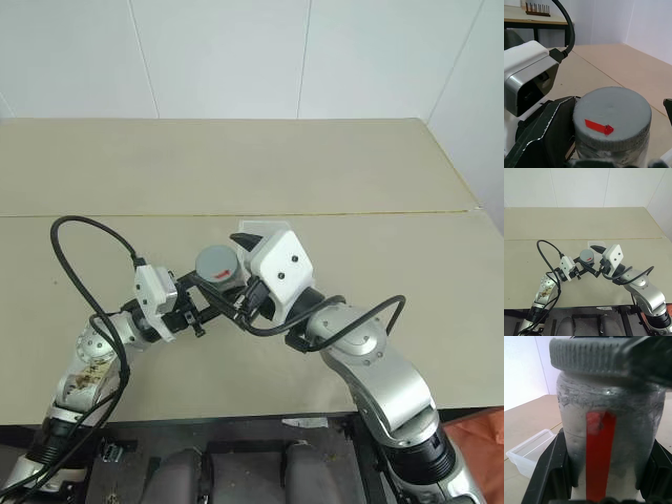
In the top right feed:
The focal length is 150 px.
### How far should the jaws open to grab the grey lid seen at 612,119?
42 millimeters.

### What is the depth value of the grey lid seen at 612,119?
77 millimeters.

